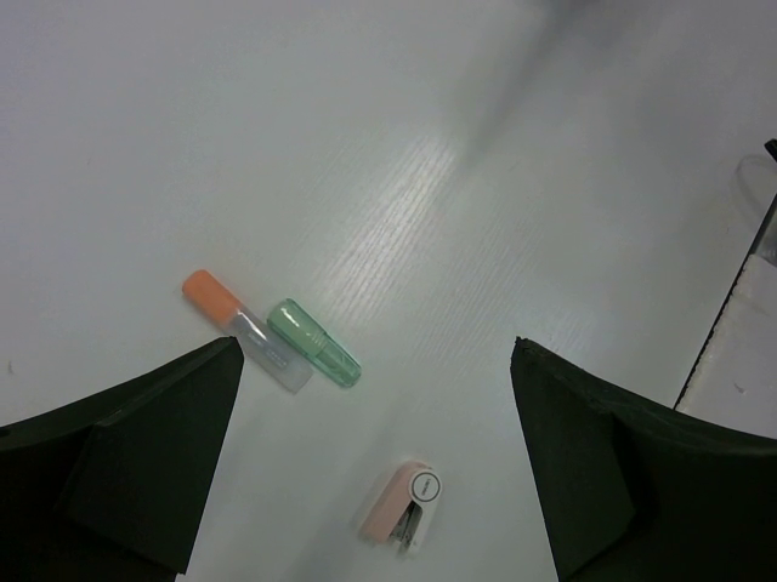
the orange highlighter @ 242,325 horizontal side vs hand = left
hand lateral shift for the small pinkish-brown block (centimeters; positive means left) = -1.6
L/R of the green highlighter @ 315,343 w.r.t. gripper = left
forward gap from the gripper tips along the gripper's pointing direction to the small pinkish-brown block (centimeters) = 2.1
